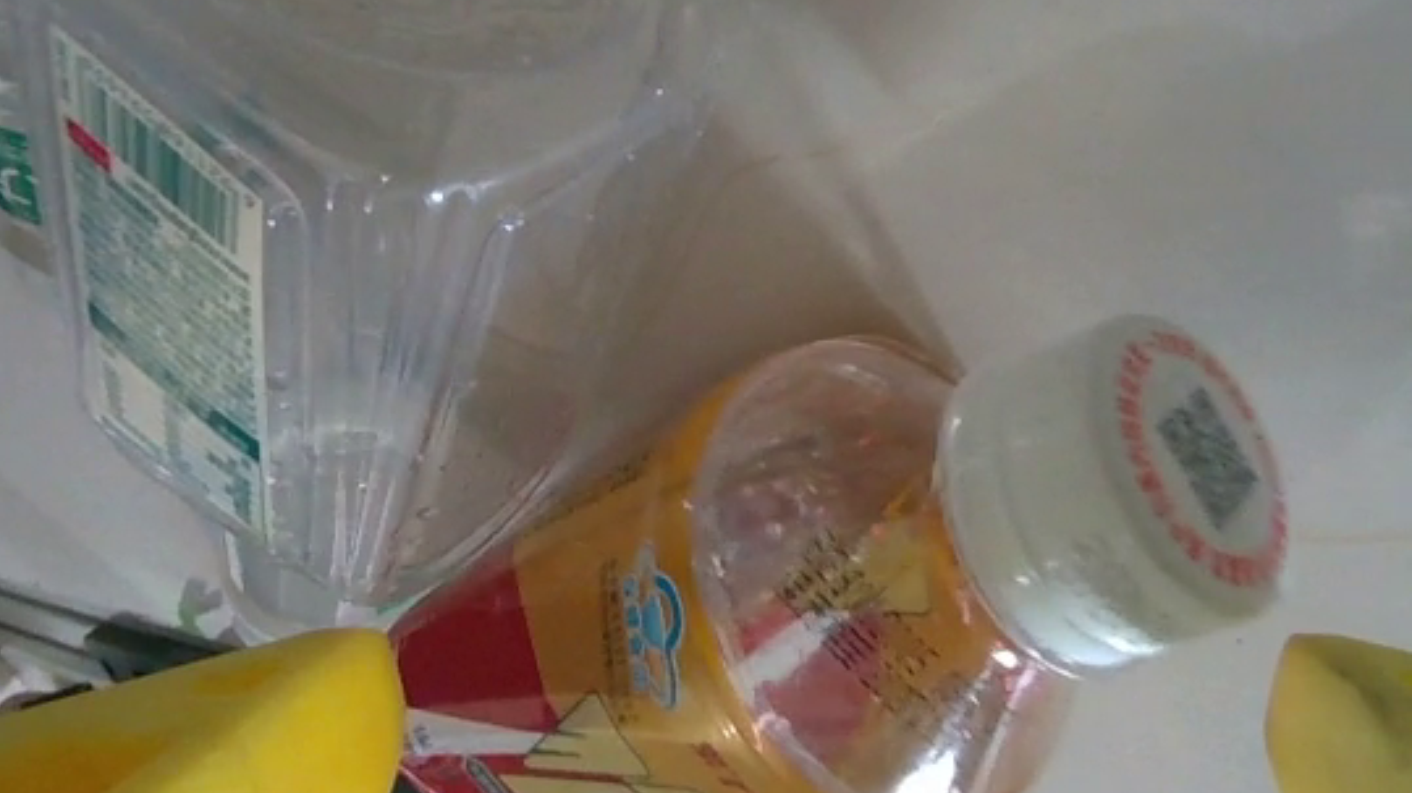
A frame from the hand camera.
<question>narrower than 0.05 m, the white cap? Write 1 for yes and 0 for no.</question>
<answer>1</answer>
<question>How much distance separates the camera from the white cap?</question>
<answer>0.090 m</answer>
